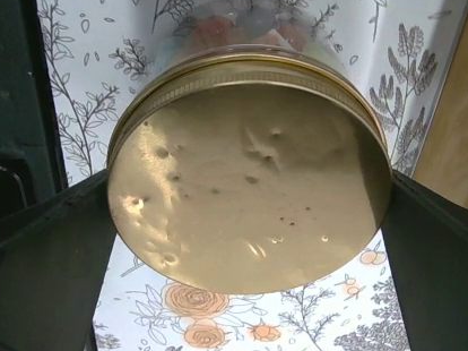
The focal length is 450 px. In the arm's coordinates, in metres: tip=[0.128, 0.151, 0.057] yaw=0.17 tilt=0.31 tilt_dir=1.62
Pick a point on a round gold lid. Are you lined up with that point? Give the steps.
Round gold lid: pixel (248, 185)
Going straight down, the gripper lands at: (249, 178)
Gap right in the picture ≈ -0.001 m
Gap up in the picture ≈ 0.015 m
Picture right, in the arm's axes = (cos(yaw), sin(yaw)) = (cos(0.17), sin(0.17)) = (0.986, 0.169)
Picture up, in the arm's axes = (-sin(yaw), cos(yaw)) = (-0.169, 0.986)
Move = gap right × picture right + gap up × picture up = -0.001 × (0.986, 0.169) + 0.015 × (-0.169, 0.986) = (-0.004, 0.015) m
Goal = tip + move = (0.128, 0.151) + (-0.004, 0.015) = (0.124, 0.166) m
Distance to move = √((-0.004)² + 0.015²) = 0.016 m
Lined up (within 0.02 m)? 0.016 < 0.02, so yes
